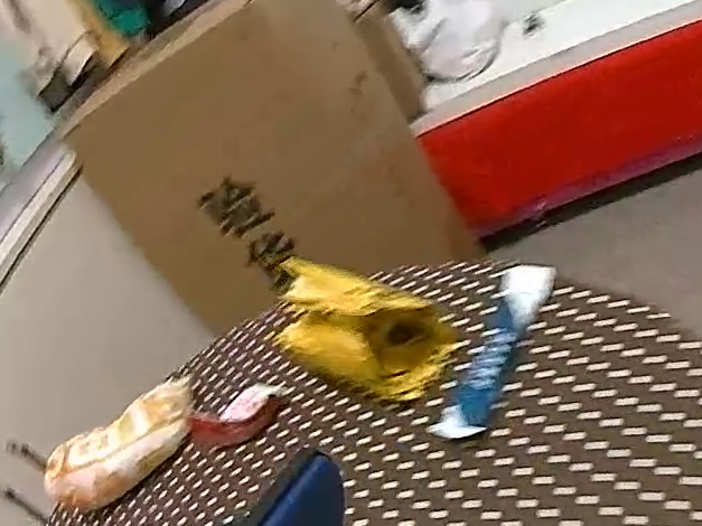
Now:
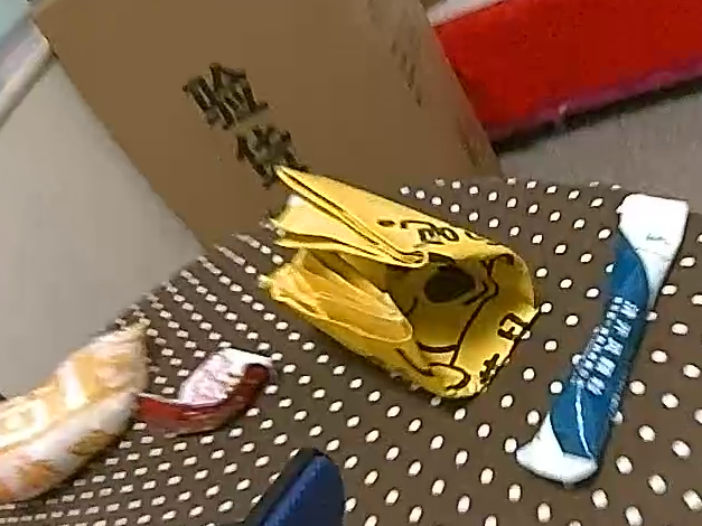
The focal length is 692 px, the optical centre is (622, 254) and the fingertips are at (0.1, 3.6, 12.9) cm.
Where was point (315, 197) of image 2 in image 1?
[313, 276]
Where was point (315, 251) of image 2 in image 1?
[315, 311]
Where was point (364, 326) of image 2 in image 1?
[352, 363]
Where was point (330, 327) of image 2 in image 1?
[328, 365]
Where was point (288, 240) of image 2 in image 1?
[294, 305]
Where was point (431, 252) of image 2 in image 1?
[383, 305]
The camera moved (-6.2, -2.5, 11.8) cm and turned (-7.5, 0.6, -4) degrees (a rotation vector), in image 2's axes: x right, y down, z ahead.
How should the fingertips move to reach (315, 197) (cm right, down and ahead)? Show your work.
Same point in image 1: (313, 276)
Lens distortion: too large to triangulate
Estimated depth ≈ 21.5 cm
Right of the camera ≈ -10.3 cm
Down from the camera ≈ -1.9 cm
From the fingertips = (right, down, depth) − fingertips = (-10.3, -1.9, 21.5) − (0.1, 3.6, 12.9) = (-10.4, -5.5, 8.6) cm
Between the fingers? no
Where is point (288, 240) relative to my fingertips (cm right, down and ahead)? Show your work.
Same point in image 1: (294, 305)
Lens distortion: too large to triangulate
Estimated depth ≈ 21.5 cm
Right of the camera ≈ -11.3 cm
Down from the camera ≈ -0.5 cm
From the fingertips = (right, down, depth) − fingertips = (-11.3, -0.5, 21.5) − (0.1, 3.6, 12.9) = (-11.4, -4.1, 8.6) cm
Between the fingers? no
